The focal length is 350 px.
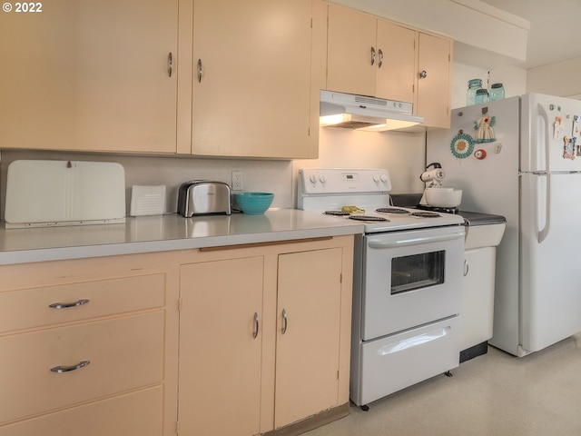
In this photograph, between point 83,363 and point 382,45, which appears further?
point 382,45

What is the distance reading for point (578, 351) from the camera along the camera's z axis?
95.8 inches

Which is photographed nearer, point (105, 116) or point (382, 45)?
point (105, 116)

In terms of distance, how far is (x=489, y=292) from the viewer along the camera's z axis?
7.47ft

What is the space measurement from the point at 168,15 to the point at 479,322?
8.03 feet

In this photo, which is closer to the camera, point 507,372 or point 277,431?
point 277,431

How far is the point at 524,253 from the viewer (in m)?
2.21

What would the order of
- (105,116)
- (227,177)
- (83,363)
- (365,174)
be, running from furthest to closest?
(365,174) > (227,177) > (105,116) > (83,363)

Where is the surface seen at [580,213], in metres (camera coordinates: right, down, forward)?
(2.01, -0.03, 2.41)

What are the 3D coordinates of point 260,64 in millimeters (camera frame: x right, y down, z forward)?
(-151, -763, 1729)

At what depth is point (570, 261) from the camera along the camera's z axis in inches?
94.3

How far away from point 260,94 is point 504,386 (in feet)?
6.95

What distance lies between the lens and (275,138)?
1.80 meters

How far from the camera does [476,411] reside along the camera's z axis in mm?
1771

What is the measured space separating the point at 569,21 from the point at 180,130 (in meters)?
3.07

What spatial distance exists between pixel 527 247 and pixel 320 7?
1906 mm

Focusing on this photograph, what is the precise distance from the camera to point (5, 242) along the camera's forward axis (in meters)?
1.08

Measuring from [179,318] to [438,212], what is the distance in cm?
177

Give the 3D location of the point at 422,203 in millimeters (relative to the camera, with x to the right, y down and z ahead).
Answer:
(940, -107, 2479)

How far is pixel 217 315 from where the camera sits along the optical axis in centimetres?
132

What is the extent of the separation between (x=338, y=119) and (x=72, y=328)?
171 centimetres

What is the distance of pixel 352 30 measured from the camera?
6.61 ft

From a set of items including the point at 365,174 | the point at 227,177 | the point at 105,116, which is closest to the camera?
the point at 105,116
